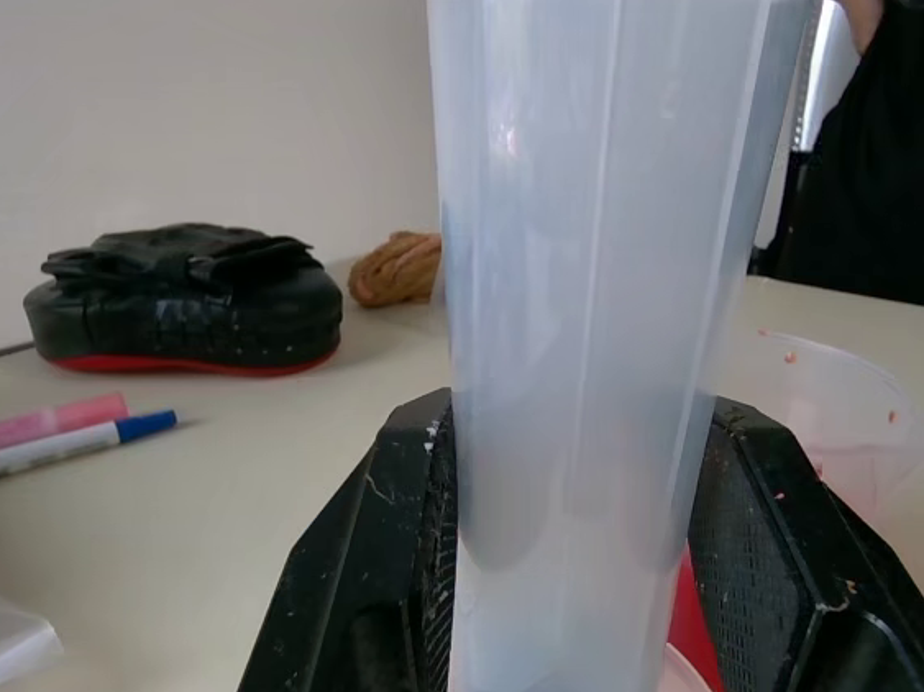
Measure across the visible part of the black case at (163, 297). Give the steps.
Physical size ≈ 22.0 cm
Edge pixels: (28, 295), (342, 301)
Size in pixels = √((342 − 28)² + (301 − 295)²) = 314 px
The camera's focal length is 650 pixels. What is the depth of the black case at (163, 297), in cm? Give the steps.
Distance from the camera = focal length × physical size ÷ size in pixels = 650 × 22.0 ÷ 314 = 45.5 cm
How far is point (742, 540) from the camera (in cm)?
7.1
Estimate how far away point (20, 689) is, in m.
0.21
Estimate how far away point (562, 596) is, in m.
0.09
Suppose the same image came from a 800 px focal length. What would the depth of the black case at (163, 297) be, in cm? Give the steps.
Distance from the camera = focal length × physical size ÷ size in pixels = 800 × 22.0 ÷ 314 = 56.1 cm
